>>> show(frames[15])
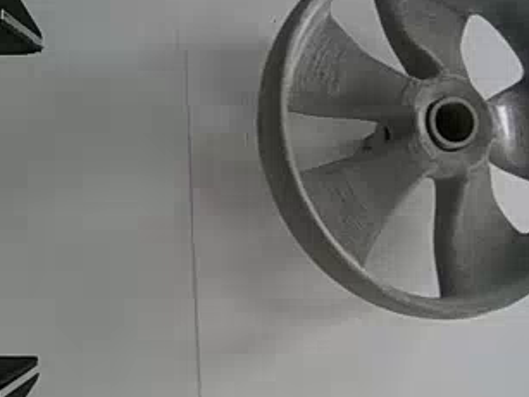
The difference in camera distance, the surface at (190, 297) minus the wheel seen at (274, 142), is 10 cm.
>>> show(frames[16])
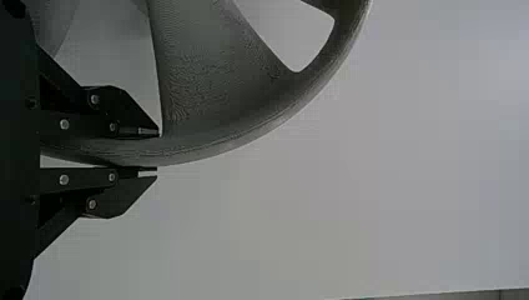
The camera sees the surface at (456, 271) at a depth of 33 cm.
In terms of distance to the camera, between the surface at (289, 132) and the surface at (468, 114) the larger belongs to the surface at (468, 114).
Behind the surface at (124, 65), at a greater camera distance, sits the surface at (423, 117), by 6 cm.
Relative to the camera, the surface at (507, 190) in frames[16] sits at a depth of 34 cm.
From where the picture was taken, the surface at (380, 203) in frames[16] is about 30 cm away.
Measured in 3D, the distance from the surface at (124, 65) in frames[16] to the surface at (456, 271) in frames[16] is 44 cm.
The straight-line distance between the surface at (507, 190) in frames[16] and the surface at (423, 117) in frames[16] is 16 cm.
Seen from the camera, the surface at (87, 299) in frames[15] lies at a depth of 34 cm.
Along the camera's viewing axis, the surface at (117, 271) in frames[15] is 34 cm out.
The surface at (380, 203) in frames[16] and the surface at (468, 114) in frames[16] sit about 16 cm from each other.
